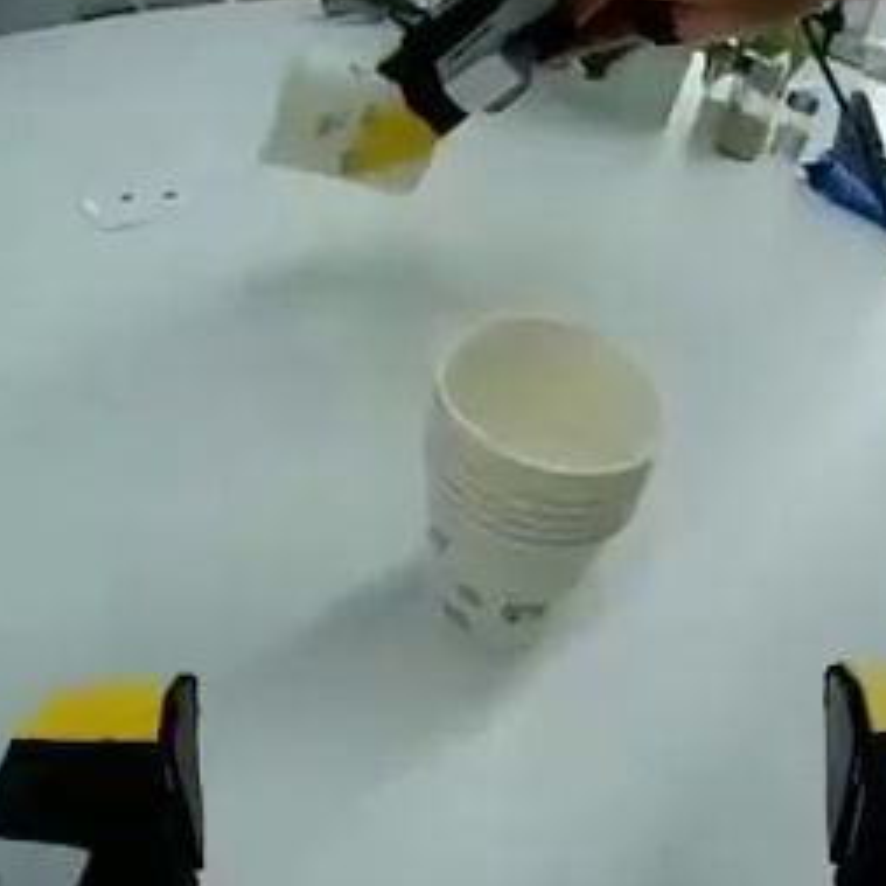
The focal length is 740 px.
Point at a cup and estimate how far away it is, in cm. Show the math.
Pixel: (544, 414)
Opposite edges: (507, 634), (562, 324)
Size in the image = √((562 - 507)² + (634 - 324)²) = 315 px
Physical size ≈ 11.5 cm
Depth = focal length · physical size / size in the image = 740 · 11.5 / 315 = 27.0 cm
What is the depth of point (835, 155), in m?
0.82
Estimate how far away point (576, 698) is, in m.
0.26
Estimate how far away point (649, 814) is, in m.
0.22
